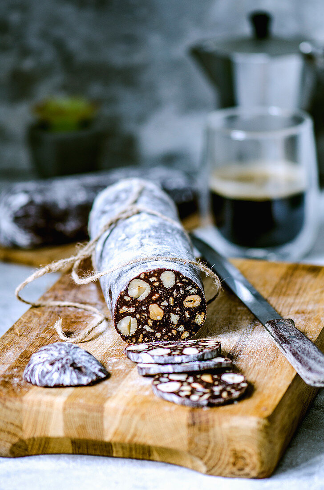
- Can you see whether the chocolate salami log at pixel (146, 282) or the glass of coffee at pixel (263, 181) is farther from the camera?
(A) the chocolate salami log
(B) the glass of coffee
- B
- Please determine how far apart the glass of coffee at pixel (263, 181) and the dark plant pot at pixel (65, 150) are.
(A) 81.4 cm
(B) 164.1 cm
(C) 20.0 cm
(D) 40.3 cm
- C
- Distance between pixel (258, 43) and the chocolate salami log at pixel (146, 282) please
(A) 27.5 cm
(B) 60.0 cm
- A
- Report the depth value at pixel (258, 43).
(A) 62.3 cm
(B) 31.1 cm
- A
- The dark plant pot — depth?
(A) 68.5 cm
(B) 138.9 cm
- A
- Estimate depth: pixel (119, 1).
(A) 141.9 cm
(B) 37.4 cm
(C) 72.9 cm
- C
